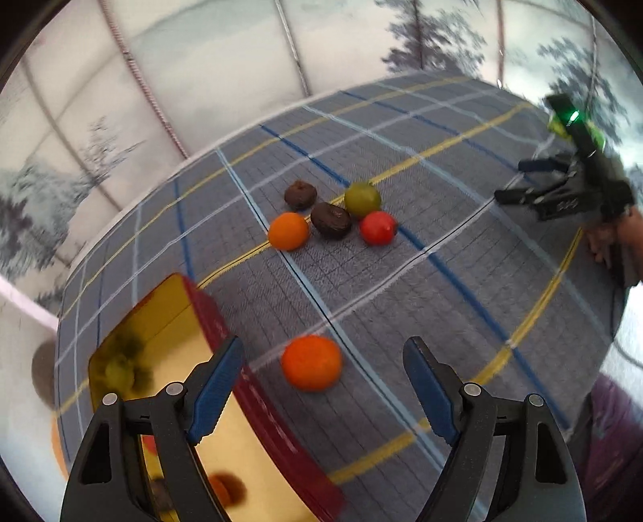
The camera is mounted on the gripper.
Q: Does sliding the green fruit located at (362, 200) across to the orange fruit located at (311, 361) bring it closer to the camera or take it farther from the camera?
a. closer
b. farther
A: a
Q: Can you tell me if the dark brown fruit located at (331, 220) is narrow enough for a gripper that opens to 0.06 m?
a. Yes
b. No
A: a
Q: In the wrist camera's frame, what's the left/right, up/down and forward/back translation from the red fruit located at (378, 229) to the dark brown fruit located at (331, 220)?
a. 0.039 m left, 0.010 m up and 0.015 m forward
b. 0.039 m right, 0.010 m up and 0.015 m forward
A: a
Q: Is the width of the red fruit located at (378, 229) larger than 0.02 m?
a. Yes
b. No
A: a
